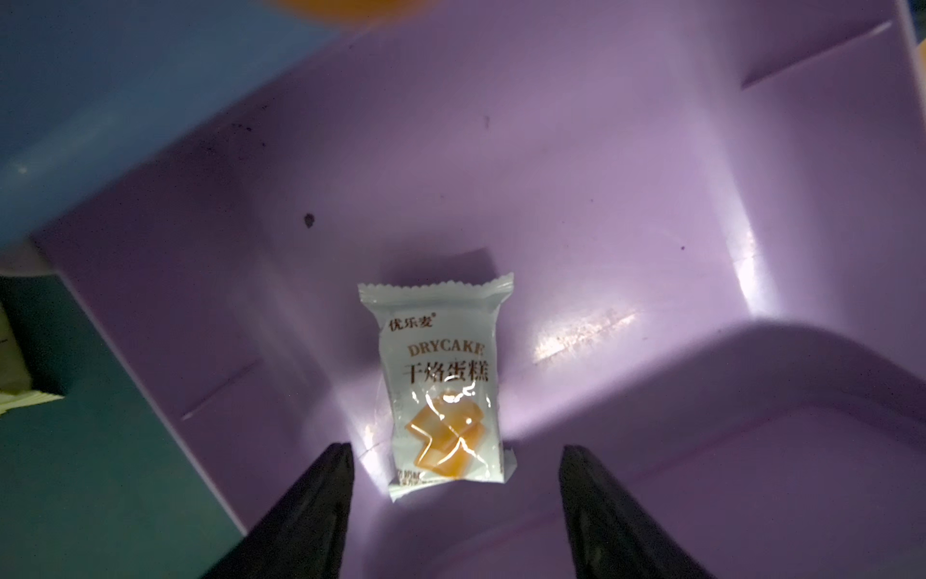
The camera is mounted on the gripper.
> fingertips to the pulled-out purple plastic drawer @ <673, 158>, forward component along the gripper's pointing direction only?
0.057 m in the pointing direction.
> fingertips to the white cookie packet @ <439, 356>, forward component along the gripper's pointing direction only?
0.028 m in the pointing direction.
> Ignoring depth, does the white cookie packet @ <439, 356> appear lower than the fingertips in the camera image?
No.
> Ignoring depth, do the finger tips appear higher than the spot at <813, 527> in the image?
Yes.
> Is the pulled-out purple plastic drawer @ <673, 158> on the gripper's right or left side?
Right!
